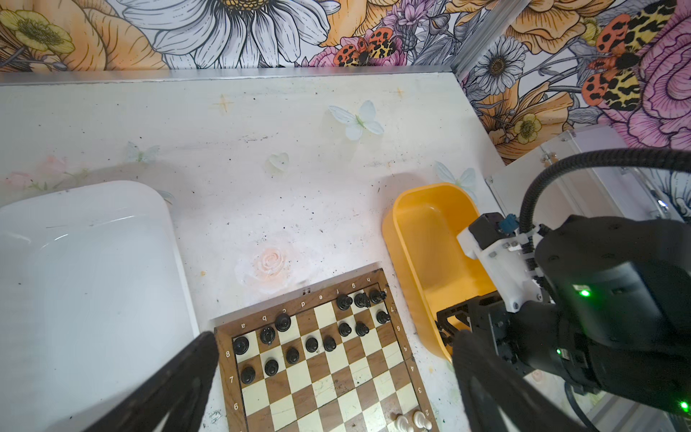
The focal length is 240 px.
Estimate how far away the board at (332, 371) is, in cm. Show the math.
Actual size ≈ 24.0 cm
Edges: (225, 402), (410, 349)
Apparent size = √((410 − 225)² + (402 − 349)²) = 192 px
Depth = focal length × actual size / apparent size = 240 × 24.0 / 192 = 30.0 cm
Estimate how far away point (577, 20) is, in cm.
47.0
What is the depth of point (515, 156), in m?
0.622
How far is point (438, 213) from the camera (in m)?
0.459
